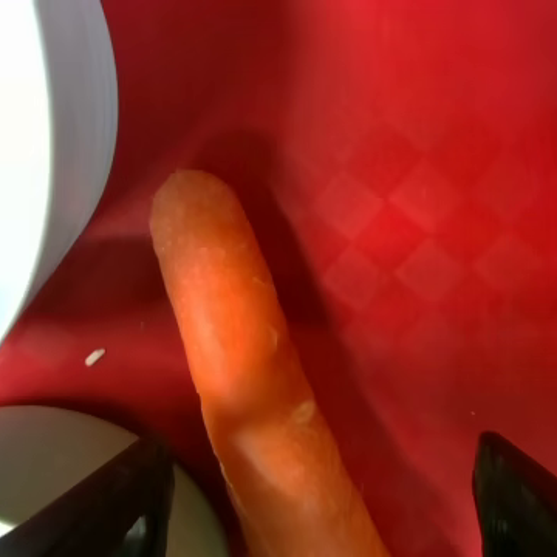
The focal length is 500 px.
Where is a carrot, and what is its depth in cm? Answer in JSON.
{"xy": [293, 494], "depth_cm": 10.8}
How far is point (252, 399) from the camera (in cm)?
10.4
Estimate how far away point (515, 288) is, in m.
0.117
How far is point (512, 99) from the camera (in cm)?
10.3
